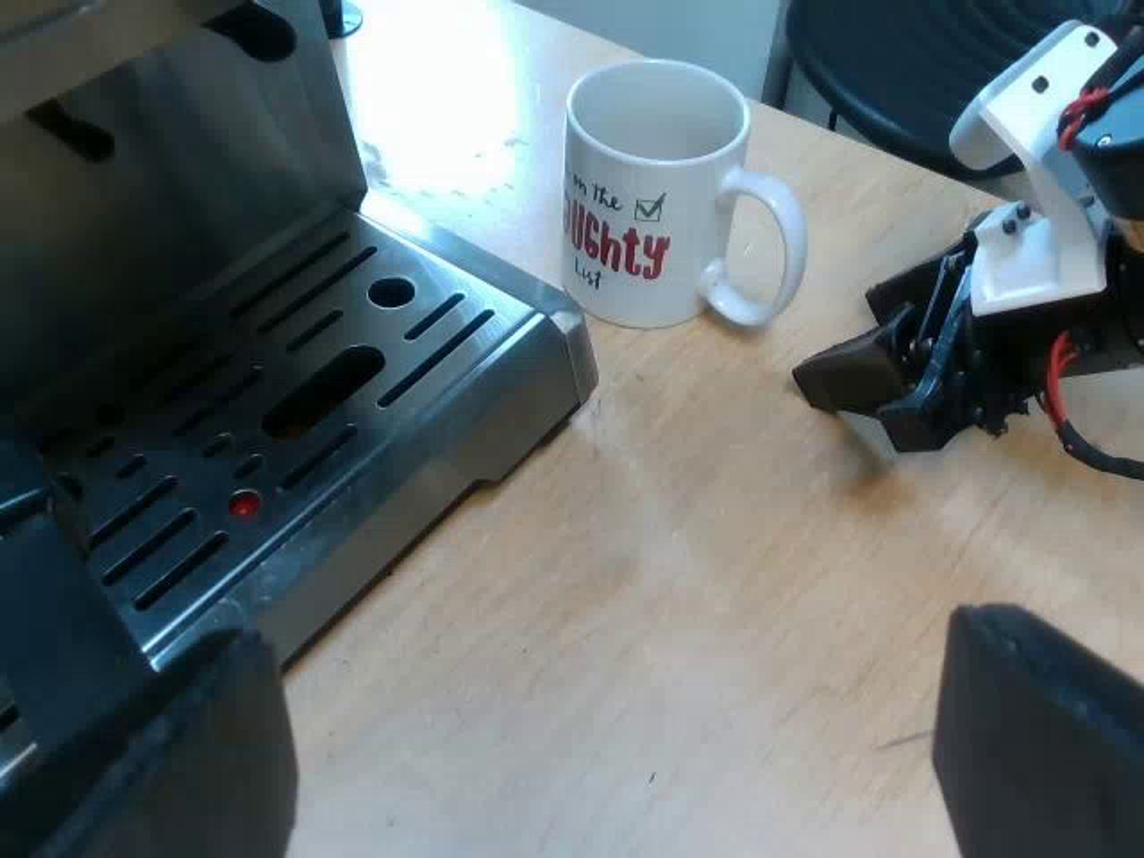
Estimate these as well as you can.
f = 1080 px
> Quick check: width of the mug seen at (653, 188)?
Around 9.9 centimetres across.
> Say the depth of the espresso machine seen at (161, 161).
I'd estimate 38.5 centimetres.
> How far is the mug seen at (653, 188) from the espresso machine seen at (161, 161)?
I get 18.8 centimetres.
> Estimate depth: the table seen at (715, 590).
Approximately 41.7 centimetres.
